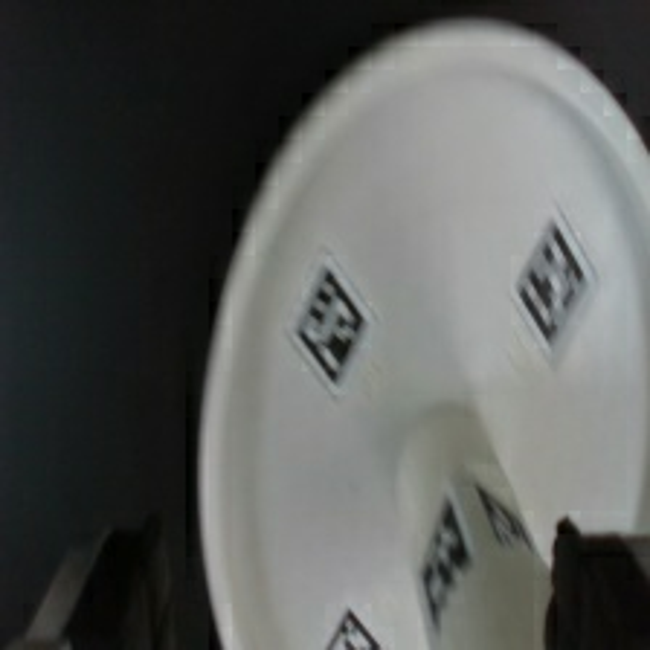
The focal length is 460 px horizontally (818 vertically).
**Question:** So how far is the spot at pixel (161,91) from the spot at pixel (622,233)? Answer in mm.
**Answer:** approximately 179 mm

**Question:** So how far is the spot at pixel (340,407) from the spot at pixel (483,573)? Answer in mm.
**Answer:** approximately 70 mm

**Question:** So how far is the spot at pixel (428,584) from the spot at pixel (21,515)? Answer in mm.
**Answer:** approximately 168 mm

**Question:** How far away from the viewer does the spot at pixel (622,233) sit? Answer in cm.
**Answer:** approximately 18.1 cm

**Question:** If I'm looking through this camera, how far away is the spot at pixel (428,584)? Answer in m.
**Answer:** approximately 0.162 m

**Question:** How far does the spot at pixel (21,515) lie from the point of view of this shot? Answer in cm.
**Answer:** approximately 19.4 cm

